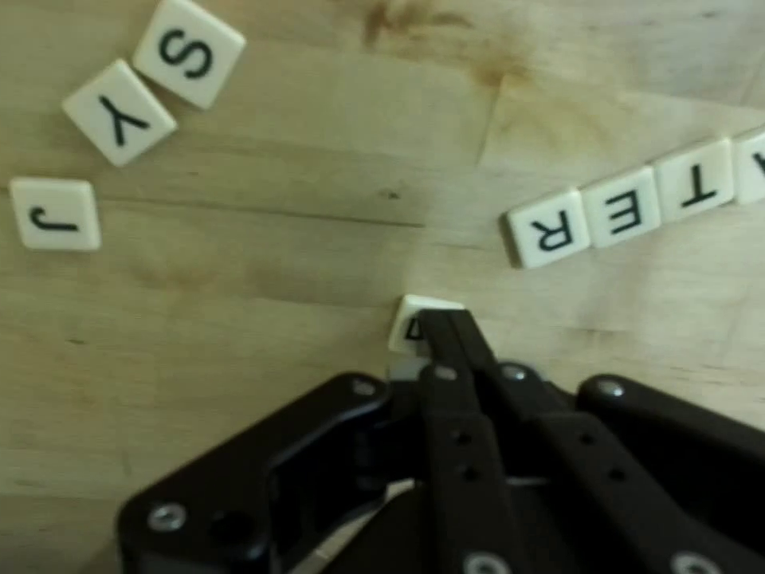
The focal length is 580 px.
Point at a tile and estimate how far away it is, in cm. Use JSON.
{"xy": [114, 108], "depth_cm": 13.5}
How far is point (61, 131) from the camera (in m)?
0.141
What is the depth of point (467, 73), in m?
0.138
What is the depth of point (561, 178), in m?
0.153
